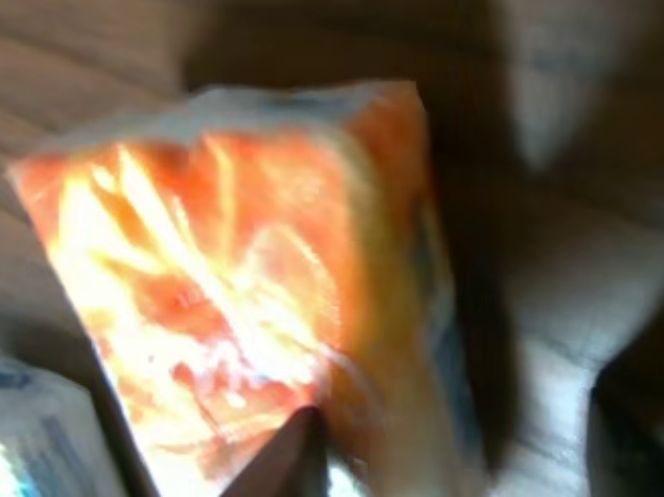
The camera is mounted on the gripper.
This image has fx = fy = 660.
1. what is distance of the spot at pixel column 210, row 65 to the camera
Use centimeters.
10.7 cm
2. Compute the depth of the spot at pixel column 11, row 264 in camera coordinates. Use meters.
0.185 m
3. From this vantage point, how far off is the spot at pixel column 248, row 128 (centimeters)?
7.7 cm
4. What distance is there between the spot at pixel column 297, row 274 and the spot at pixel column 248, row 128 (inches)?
0.7 in
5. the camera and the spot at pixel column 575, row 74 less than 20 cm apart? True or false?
true
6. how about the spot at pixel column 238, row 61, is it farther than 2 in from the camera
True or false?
true
